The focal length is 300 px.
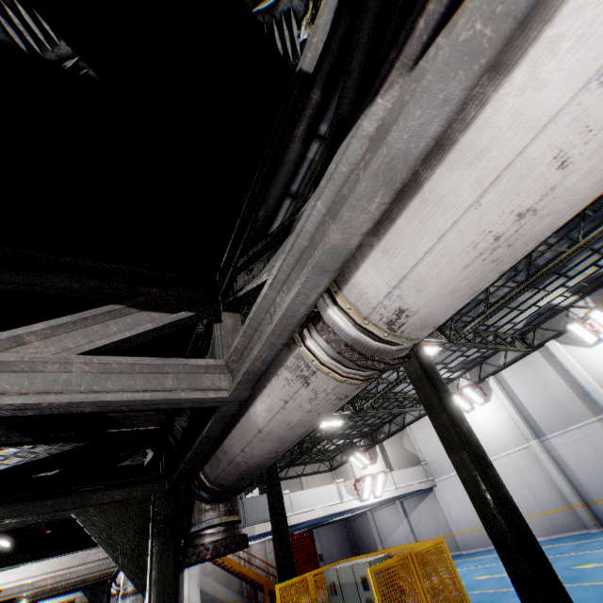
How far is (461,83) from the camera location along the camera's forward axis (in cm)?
60

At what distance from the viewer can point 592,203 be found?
32.6ft

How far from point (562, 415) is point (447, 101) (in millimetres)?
21268

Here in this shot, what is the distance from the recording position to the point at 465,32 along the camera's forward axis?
537 mm

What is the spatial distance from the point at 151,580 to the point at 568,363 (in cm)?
2024

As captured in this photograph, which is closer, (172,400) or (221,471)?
(172,400)

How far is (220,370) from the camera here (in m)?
1.52

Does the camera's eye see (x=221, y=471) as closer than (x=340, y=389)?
No

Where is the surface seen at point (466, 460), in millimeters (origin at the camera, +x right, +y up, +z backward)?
(2631, -2526, -4797)

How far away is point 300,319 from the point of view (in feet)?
3.57

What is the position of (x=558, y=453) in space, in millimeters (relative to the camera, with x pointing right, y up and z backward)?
(13445, -7969, -15789)

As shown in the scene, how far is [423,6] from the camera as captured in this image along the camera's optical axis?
63 centimetres

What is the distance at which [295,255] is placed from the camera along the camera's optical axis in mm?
1052

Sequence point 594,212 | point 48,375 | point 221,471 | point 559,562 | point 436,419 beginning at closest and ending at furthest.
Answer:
1. point 48,375
2. point 221,471
3. point 436,419
4. point 594,212
5. point 559,562

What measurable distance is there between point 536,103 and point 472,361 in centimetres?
2182

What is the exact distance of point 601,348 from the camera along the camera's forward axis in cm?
1485

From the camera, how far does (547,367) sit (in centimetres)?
1662

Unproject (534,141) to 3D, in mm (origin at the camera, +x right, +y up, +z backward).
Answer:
(485, 332, -627)

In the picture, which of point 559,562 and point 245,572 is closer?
point 559,562

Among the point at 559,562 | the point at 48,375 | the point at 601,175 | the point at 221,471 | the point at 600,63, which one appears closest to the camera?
the point at 600,63

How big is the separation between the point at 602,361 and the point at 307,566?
2600cm

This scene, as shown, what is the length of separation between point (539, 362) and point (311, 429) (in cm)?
2056

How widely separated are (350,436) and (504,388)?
13.0m
